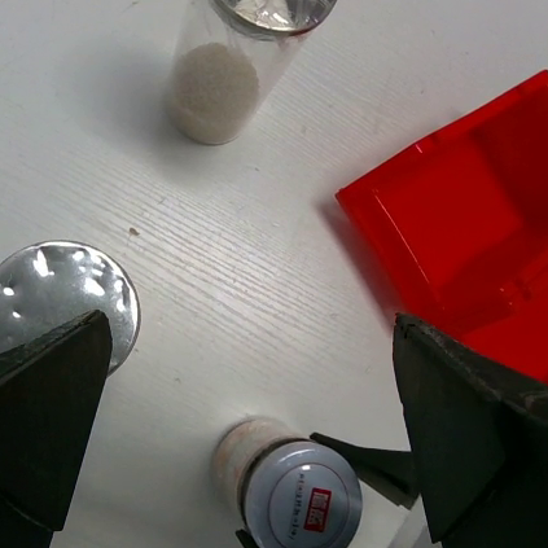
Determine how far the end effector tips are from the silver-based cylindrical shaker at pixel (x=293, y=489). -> The gap between the jaw tips and the silver-based cylindrical shaker at pixel (x=293, y=489) is about 142 mm.
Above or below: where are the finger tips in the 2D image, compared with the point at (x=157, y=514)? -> The finger tips appear above the point at (x=157, y=514) in the 2D image.
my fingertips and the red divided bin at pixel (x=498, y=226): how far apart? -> The red divided bin is located 356 mm from the end effector's fingertips.
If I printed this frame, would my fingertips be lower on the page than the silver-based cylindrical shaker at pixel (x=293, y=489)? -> No.
